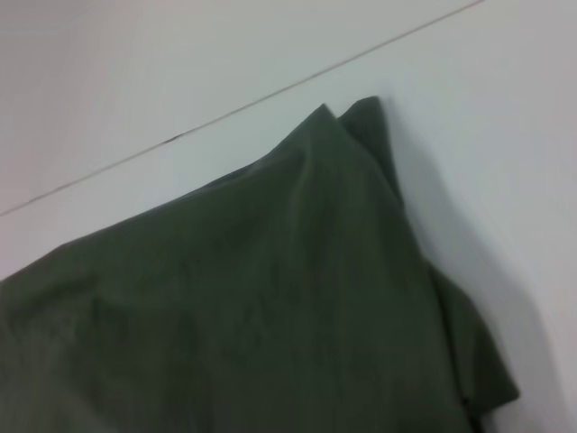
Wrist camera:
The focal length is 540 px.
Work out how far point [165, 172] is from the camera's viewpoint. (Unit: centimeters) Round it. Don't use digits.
thirty-eight centimetres
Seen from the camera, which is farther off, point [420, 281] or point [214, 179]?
point [214, 179]
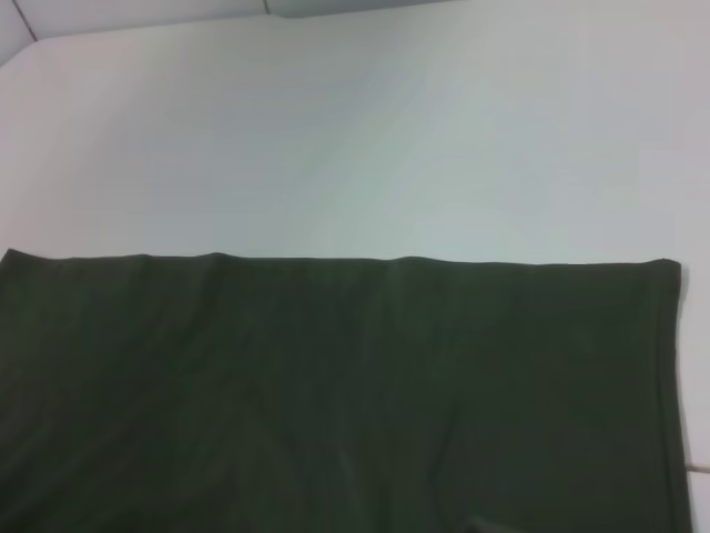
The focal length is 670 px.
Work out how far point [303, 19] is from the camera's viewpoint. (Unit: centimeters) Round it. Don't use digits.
eighty-six centimetres
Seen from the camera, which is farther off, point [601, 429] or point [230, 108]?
point [230, 108]
